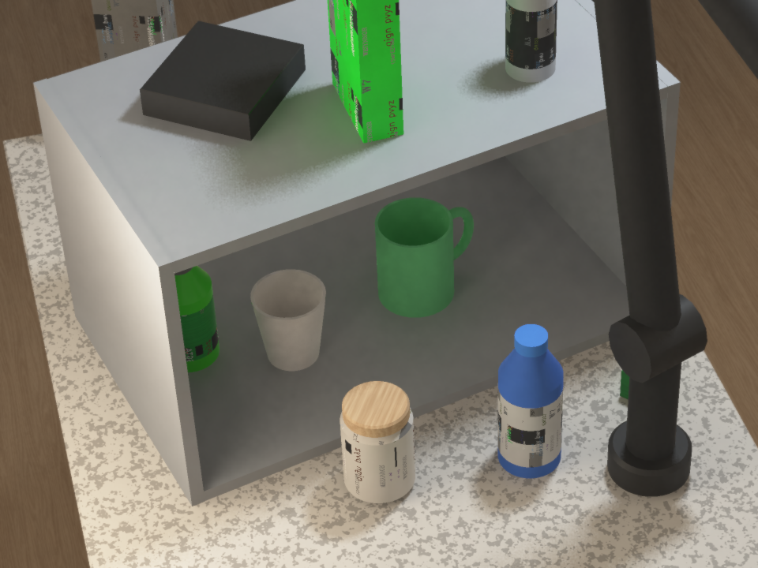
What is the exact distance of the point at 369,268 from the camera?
7.124 ft

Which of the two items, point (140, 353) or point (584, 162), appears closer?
point (140, 353)

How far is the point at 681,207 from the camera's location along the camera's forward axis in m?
3.557

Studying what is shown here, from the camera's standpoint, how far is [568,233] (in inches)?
86.70

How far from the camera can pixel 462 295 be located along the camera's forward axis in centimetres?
213.5

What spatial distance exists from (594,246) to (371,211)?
24.4cm

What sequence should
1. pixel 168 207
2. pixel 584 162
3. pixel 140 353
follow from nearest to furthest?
1. pixel 168 207
2. pixel 140 353
3. pixel 584 162

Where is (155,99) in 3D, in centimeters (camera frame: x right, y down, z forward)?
(-20.1, -16.7, 189.3)

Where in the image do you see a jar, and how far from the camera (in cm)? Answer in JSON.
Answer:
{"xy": [377, 442], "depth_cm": 188.6}

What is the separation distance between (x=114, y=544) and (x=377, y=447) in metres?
0.258

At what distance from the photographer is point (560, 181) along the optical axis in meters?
2.193

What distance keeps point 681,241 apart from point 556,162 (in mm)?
1341

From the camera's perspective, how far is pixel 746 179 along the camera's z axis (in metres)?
3.606

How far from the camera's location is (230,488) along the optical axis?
77.21 inches

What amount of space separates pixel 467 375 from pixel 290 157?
321 millimetres

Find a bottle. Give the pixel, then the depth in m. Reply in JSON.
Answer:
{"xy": [530, 406], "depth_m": 1.898}

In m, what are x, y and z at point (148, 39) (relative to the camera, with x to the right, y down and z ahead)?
(-0.245, -0.261, 2.240)

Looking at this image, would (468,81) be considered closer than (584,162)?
Yes

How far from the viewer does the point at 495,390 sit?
2049mm
